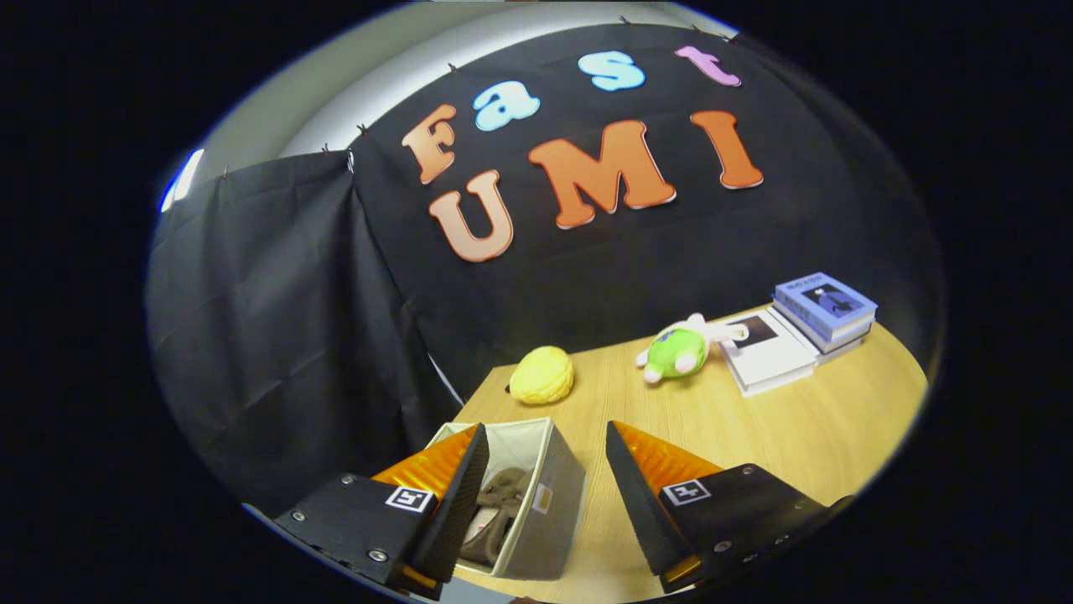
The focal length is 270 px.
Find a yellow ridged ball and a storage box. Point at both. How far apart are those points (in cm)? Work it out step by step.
Yellow ridged ball: pixel (541, 380), depth: about 58.0 cm
Storage box: pixel (526, 445), depth: about 33.3 cm
Gap across the image: about 4.3 cm
Depth gap = 58.0 - 33.3 = 24.7 cm
Distance = sqrt(gap across the image^2 + depth gap^2) = sqrt(4.3^2 + 24.7^2) = 25.1 cm
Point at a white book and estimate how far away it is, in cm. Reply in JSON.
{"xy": [769, 359], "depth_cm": 37.7}
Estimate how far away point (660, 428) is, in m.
0.409
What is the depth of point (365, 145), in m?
0.851
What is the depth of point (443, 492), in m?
0.074
